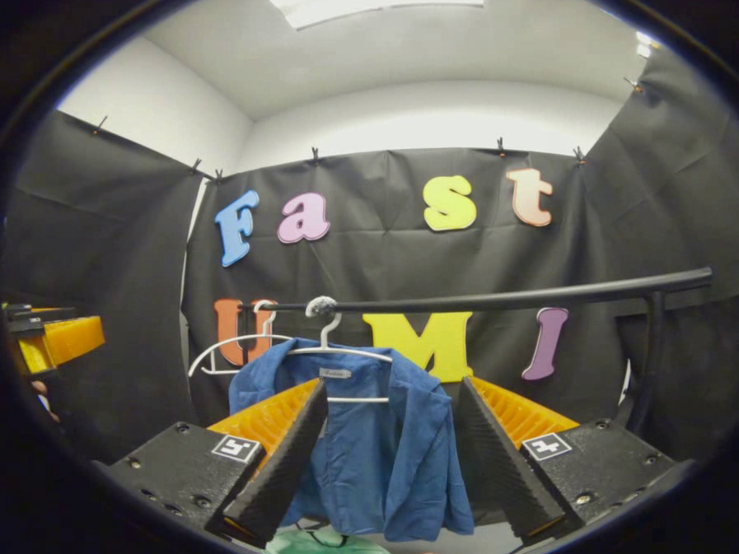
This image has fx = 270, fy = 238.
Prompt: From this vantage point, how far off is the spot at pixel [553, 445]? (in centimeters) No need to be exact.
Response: Looks like 6cm.

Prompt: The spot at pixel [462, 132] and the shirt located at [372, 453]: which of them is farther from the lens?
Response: I think the spot at pixel [462, 132].

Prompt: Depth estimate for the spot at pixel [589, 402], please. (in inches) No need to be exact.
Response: Depth: 24in.

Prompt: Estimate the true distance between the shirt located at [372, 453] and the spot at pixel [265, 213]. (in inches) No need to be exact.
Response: Approximately 41in.

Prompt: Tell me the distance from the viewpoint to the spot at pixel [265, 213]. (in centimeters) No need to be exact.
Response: The depth is 105cm.

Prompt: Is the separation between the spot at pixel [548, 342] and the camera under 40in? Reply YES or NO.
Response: YES

